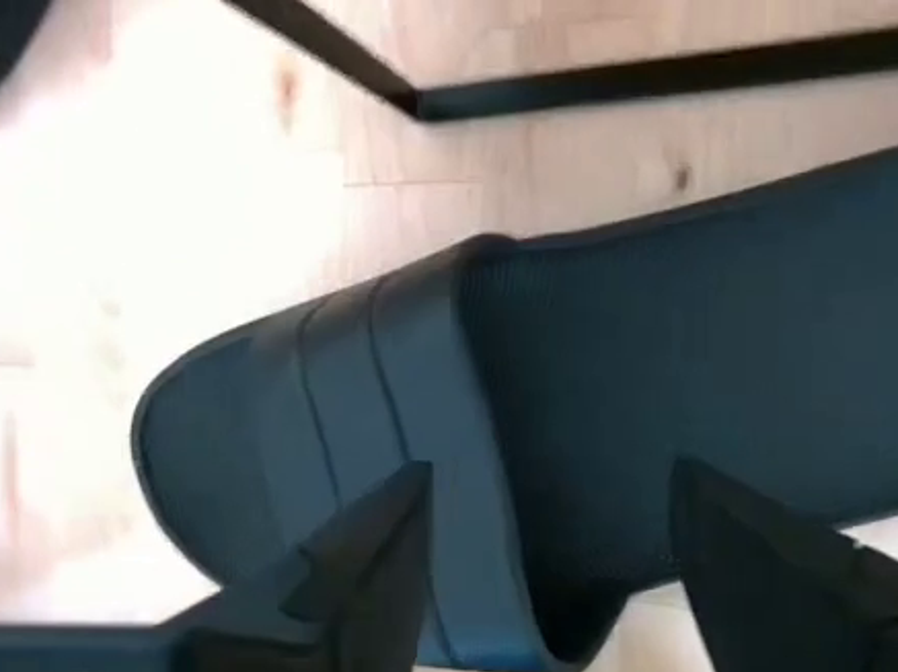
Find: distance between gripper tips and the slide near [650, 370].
2.6 inches
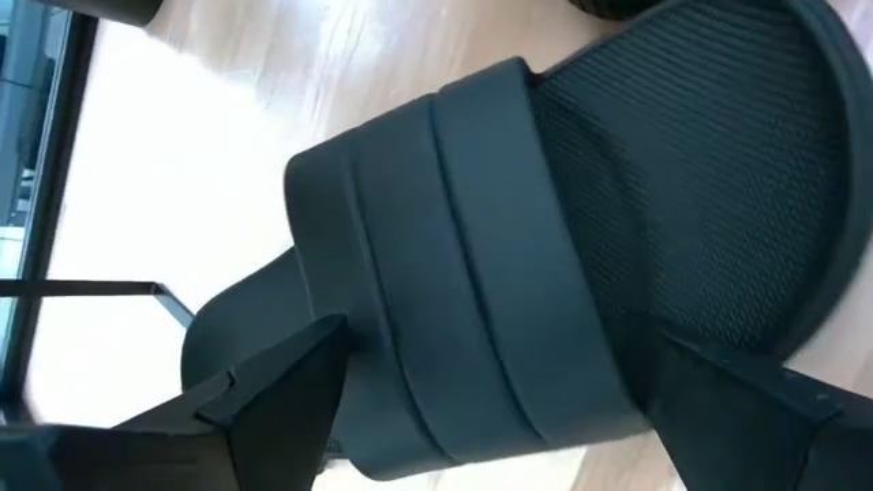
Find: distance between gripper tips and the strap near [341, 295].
1.4 inches
